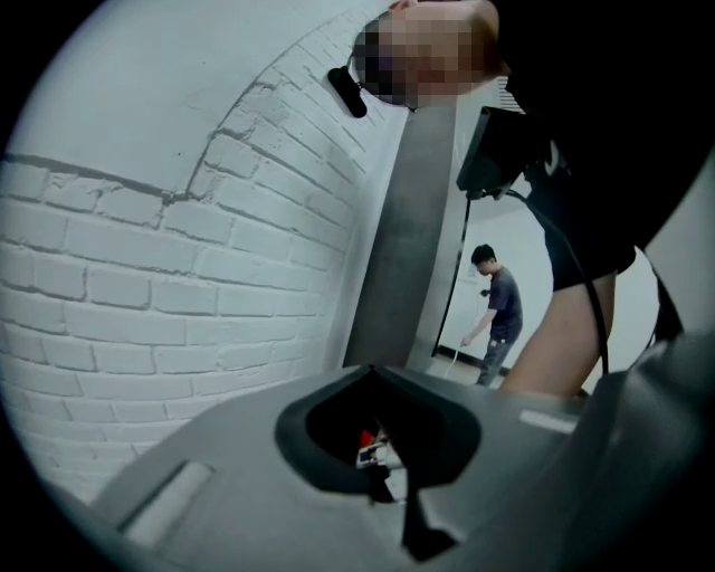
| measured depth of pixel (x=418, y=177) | 45.0 cm |
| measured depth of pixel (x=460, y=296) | 284.2 cm |
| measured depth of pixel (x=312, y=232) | 37.2 cm |
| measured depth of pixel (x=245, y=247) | 26.7 cm |
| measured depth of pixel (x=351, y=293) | 51.0 cm |
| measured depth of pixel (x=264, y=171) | 25.2 cm |
